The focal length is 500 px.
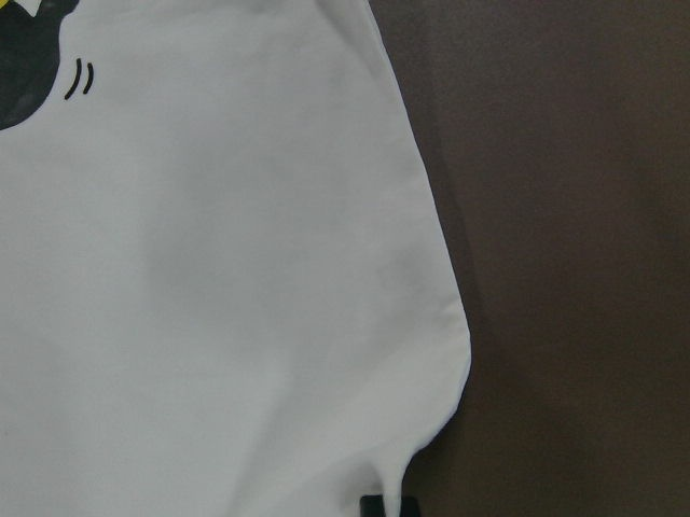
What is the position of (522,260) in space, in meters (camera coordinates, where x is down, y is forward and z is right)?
(0.001, 0.207, 0.073)

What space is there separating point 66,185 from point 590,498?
270mm

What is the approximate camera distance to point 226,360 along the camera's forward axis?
22.2cm

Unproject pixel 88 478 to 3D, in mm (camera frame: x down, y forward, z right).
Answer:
(100, 223, -115)

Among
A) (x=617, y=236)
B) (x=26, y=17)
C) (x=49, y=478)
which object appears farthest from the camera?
(x=26, y=17)

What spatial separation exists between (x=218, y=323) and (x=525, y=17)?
0.19 m

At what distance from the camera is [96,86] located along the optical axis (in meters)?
0.25

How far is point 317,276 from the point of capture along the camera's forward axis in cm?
21.9

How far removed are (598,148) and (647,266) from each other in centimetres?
5.2

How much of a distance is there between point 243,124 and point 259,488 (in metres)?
0.16

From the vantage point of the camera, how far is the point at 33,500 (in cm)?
22.4

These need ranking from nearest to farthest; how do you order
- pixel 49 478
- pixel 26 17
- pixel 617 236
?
pixel 617 236 < pixel 49 478 < pixel 26 17

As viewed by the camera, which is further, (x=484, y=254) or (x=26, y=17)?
(x=26, y=17)

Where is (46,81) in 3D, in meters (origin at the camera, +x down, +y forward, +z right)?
(-0.090, 0.253, -0.152)

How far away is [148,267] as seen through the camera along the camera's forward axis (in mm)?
232

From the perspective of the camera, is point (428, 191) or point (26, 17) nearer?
point (428, 191)

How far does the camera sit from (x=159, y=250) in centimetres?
23.3

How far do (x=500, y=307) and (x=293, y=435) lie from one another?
10.1cm

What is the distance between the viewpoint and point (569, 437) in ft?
0.65

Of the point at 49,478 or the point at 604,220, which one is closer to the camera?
the point at 604,220

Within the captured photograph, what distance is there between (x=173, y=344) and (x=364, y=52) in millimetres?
159

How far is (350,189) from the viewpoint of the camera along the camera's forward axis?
0.721 feet

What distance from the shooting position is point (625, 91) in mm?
208
